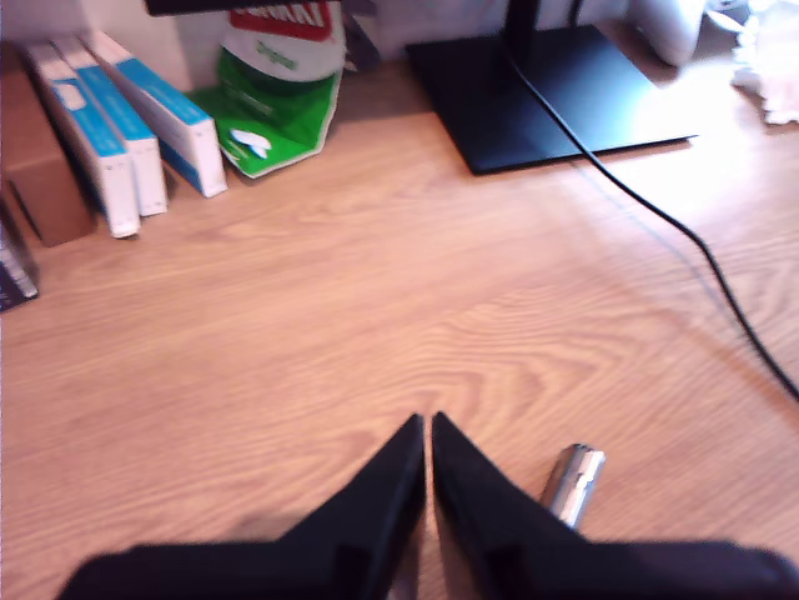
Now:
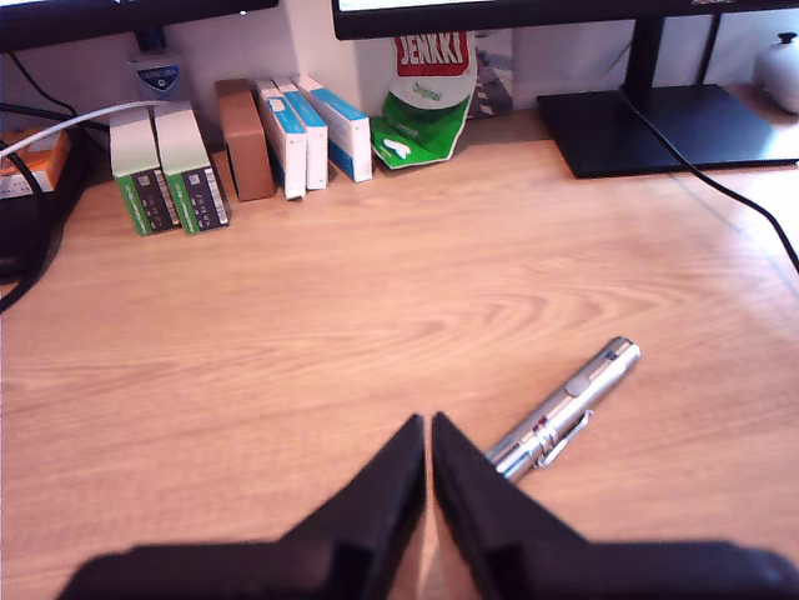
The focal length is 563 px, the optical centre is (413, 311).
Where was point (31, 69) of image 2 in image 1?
out of view
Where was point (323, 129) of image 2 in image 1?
[151, 141]
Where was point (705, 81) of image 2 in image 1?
[580, 20]
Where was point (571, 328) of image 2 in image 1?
[517, 417]
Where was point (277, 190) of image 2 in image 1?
[98, 223]
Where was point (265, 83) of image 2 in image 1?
[42, 49]
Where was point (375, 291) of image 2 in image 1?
[274, 392]
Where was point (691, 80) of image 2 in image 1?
[564, 17]
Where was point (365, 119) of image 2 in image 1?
[207, 120]
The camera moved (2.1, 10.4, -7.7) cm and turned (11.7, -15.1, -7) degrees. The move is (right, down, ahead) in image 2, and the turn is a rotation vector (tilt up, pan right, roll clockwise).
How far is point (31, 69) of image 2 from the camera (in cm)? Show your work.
In image 1: out of view, so can't triangulate
Depth by eye: about 48.8 cm
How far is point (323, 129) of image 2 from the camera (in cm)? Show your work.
In image 1: (151, 141)
Lens distortion: small
Without the rotation = (151, 141) rotated by (-11.7, 15.1, 7) degrees = (335, 251)
Disparity in y = 251 - 129 = 122 px
Pixels from centre = 251 - 311 = -60 px
Depth = (focal length * move down - pixels from centre * move ahead) / disparity = (563 * 10.4 - (-60) * (-7.7)) / 122 = (5855.2 - 462) / 122 = 5393.2 / 122 = 44.2 cm
